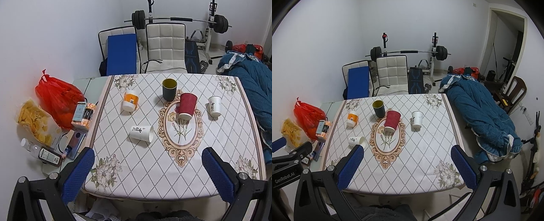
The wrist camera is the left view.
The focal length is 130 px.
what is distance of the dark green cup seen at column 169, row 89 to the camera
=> Roughly 57.3 centimeters
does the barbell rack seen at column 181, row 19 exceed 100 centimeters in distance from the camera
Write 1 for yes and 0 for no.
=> 1
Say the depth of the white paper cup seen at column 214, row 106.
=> Roughly 53.3 centimeters
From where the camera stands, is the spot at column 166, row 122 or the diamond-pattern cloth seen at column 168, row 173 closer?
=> The diamond-pattern cloth seen at column 168, row 173
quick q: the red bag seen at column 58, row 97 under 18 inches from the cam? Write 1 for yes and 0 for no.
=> 0
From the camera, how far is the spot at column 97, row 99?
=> Roughly 74.7 centimeters
